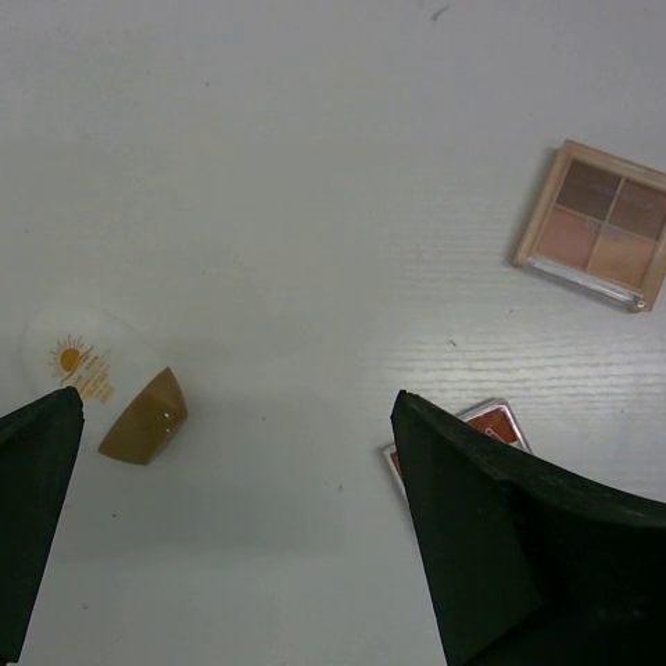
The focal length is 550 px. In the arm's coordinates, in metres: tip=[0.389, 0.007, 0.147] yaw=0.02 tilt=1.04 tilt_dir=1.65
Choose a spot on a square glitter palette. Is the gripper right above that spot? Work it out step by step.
Square glitter palette: pixel (608, 221)
Going straight down, the gripper lands at: (275, 411)
Gap right in the image ≈ 0.169 m
Gap up in the image ≈ 0.092 m
Image right, in the arm's axes = (cos(yaw), sin(yaw)) = (cos(0.02), sin(0.02)) = (1.000, 0.020)
Image up, in the arm's axes = (-sin(yaw), cos(yaw)) = (-0.020, 1.000)
Move = gap right × image right + gap up × image up = 0.169 × (1.000, 0.020) + 0.092 × (-0.020, 1.000) = (0.167, 0.095) m
New position = tip + move = (0.389, 0.007) + (0.167, 0.095) = (0.556, 0.102) m
Length of the move = √(0.167² + 0.095²) = 0.192 m
Lined up (within 0.02 m)? 0.192 ≥ 0.02, so no
